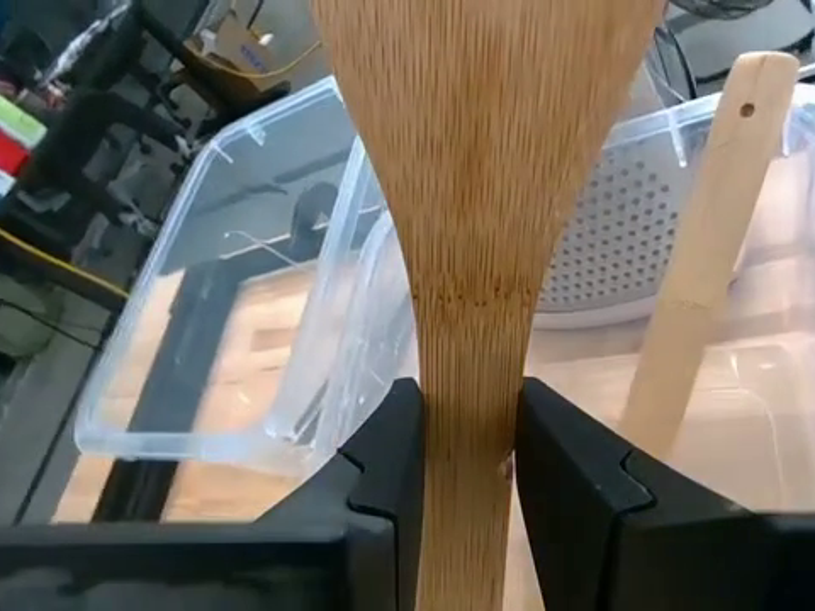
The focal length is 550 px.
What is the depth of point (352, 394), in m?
0.235
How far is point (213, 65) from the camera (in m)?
3.122
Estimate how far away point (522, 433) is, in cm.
9.0
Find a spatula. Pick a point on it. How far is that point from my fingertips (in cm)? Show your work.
Where the fingertips would meet: at (475, 399), depth: about 10.9 cm
Spatula: at (747, 119), depth: about 17.2 cm
Forward = object depth - fingertip depth = 17.2 - 10.9 = 6.3 cm
Right of the fingertips: about 9.2 cm
Down from the fingertips: about -7.7 cm
Straight-line distance = sqrt(forward^2 + right^2 + down^2) = sqrt(6.3^2 + 9.2^2 + (-7.7)^2) = 13.6 cm
